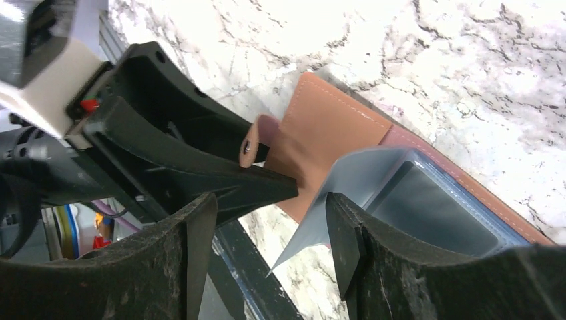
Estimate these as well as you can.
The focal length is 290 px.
Find the real distance, not the image one, between the dark grey credit card at <433, 210> and the pale blue-grey pocket sleeve at <364, 177>. Answer in a sentence. Answer: The distance from the dark grey credit card at <433, 210> to the pale blue-grey pocket sleeve at <364, 177> is 4.0 centimeters.
Of the dark grey credit card at <433, 210> and pixel <269, 166>, which lies nearer to the camera? Answer in a sentence. Answer: Between the dark grey credit card at <433, 210> and pixel <269, 166>, the one closer to the camera is the dark grey credit card at <433, 210>.
Pixel <494, 22> is how far from the camera? Answer in a sentence. Answer: The distance between the camera and pixel <494, 22> comes out to 12.3 centimeters.
Given 10 centimeters, is the pale blue-grey pocket sleeve at <364, 177> nearer the camera than that? (yes/no) Answer: No.
Which lies at a shorter distance from the camera: pixel <40, 19> or pixel <250, 307>? Answer in a sentence. Answer: Between pixel <40, 19> and pixel <250, 307>, the lens is nearest to pixel <40, 19>.
Pixel <404, 67> is how far from the camera? Answer in a sentence. Answer: The z-distance from the camera to pixel <404, 67> is 15.4 centimeters.
What's the camera's distance to pixel <432, 185>? Answer in a sentence. Answer: Looking through the camera, pixel <432, 185> is about 14.9 centimeters away.
